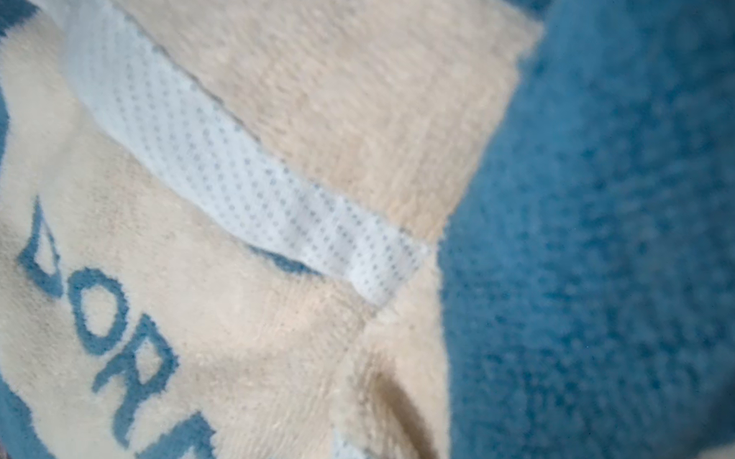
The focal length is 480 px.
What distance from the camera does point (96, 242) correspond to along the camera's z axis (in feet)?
0.45

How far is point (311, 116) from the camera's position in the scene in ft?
0.27

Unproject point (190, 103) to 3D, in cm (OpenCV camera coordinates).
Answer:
(-3.0, -2.0, 9.6)

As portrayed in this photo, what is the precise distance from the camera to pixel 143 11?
0.10 m

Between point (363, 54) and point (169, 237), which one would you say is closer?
point (363, 54)

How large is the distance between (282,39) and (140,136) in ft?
0.13

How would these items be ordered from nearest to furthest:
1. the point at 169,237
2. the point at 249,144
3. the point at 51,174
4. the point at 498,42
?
the point at 498,42 < the point at 249,144 < the point at 169,237 < the point at 51,174

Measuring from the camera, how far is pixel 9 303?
0.17 meters

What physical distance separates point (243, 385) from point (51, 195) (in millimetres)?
79

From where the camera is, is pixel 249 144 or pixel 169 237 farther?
pixel 169 237

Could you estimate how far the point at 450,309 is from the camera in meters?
0.07

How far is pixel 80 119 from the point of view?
5.36 inches

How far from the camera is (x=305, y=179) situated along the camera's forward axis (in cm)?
8.4

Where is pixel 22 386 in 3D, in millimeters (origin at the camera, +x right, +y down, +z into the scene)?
(-104, 47, 168)

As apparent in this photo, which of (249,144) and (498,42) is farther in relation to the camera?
(249,144)

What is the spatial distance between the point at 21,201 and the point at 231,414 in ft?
0.31

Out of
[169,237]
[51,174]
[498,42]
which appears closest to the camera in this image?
[498,42]

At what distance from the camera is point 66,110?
0.457 ft

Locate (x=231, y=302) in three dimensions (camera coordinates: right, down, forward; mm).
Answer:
(-28, 15, 111)

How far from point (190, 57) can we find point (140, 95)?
15 millimetres

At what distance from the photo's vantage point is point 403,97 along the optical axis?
0.07 meters

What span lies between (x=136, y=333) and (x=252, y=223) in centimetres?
5.9
